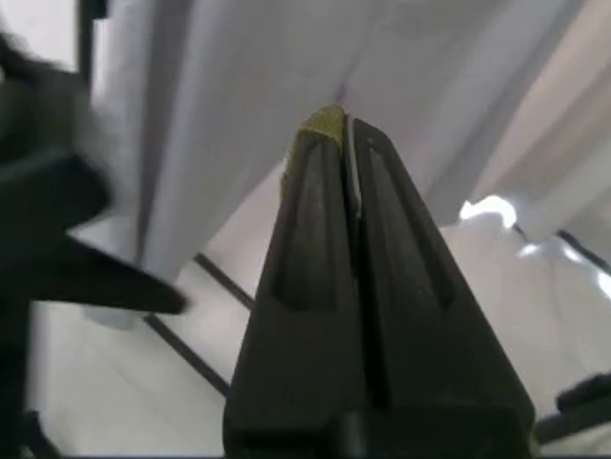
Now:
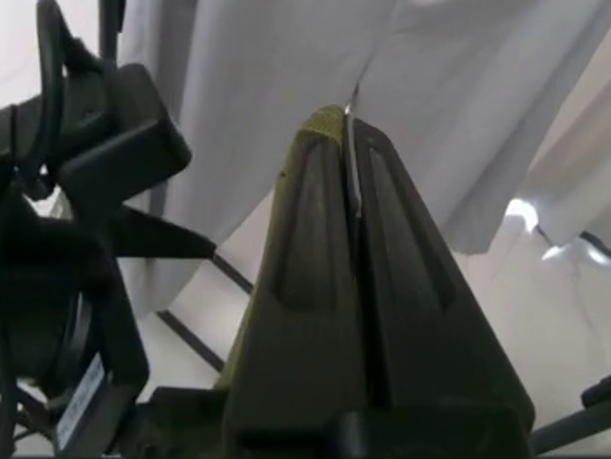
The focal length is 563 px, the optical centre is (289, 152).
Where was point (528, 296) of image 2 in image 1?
[504, 293]
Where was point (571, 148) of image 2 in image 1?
[552, 147]
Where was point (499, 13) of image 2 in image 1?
[487, 11]
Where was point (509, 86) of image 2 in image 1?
[494, 86]
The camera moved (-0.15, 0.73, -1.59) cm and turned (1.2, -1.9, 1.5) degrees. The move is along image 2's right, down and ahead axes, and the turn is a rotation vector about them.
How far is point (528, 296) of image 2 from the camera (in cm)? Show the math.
Same point in image 1: (504, 293)
Lens distortion: small
Without the rotation = (504, 293) rotated by (-1.2, 1.9, -1.5) degrees = (531, 302)
Parallax in y = 302 - 296 = 6 px, too small to triangulate
Estimated depth ≈ 121.5 cm
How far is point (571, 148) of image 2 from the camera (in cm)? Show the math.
Same point in image 1: (552, 147)
Lens distortion: small
Without the rotation = (552, 147) rotated by (-1.2, 1.9, -1.5) degrees = (575, 152)
Parallax in x = 575 - 571 = 4 px, too small to triangulate
Estimated depth ≈ 117.6 cm
